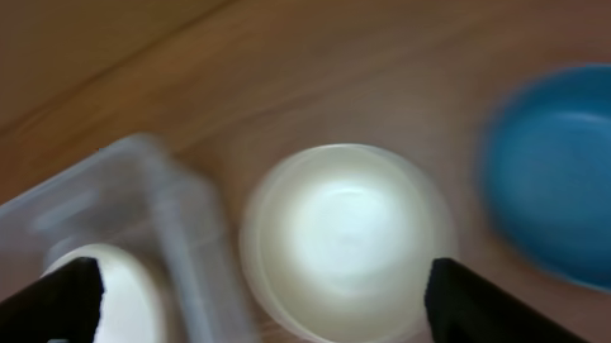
Suppose the lens faces north horizontally: is the container at (127,200) more to the east or west of the image centre?
west
Suppose a toy car drives from the container at (127,200) straight to the photo's right side. Does it have to cross the middle of the photo?
yes
